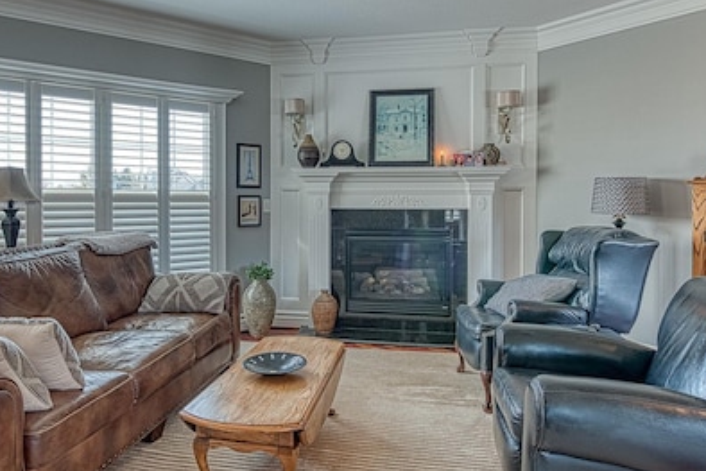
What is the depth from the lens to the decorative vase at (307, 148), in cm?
522.3
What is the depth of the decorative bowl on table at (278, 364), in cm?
264.8
